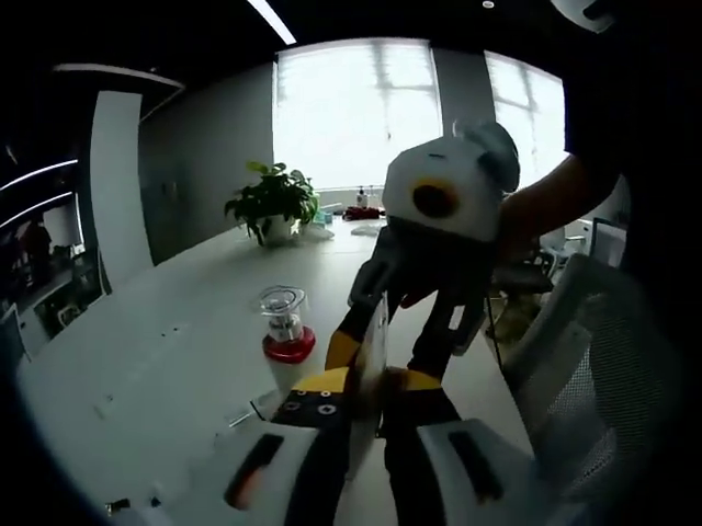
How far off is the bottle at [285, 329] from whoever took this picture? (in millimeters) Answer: 164 millimeters.
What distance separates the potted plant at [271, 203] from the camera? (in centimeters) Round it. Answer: 82 centimeters.
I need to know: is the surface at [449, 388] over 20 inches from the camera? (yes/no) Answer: No.
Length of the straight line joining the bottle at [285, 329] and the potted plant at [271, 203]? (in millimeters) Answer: 758 millimeters.
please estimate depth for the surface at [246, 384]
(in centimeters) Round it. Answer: 26 centimeters.
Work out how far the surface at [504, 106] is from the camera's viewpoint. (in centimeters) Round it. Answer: 173 centimeters.
